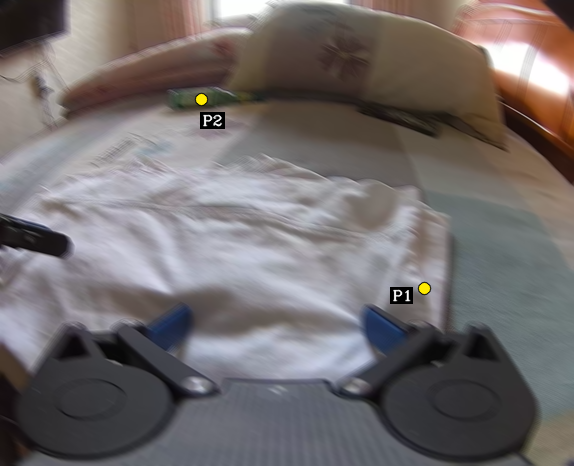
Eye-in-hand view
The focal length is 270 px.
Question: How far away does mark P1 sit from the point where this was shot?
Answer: Approx. 5.6 inches

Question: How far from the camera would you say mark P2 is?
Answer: Approx. 21.4 inches

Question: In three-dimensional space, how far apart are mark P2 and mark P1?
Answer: Approx. 24.1 inches

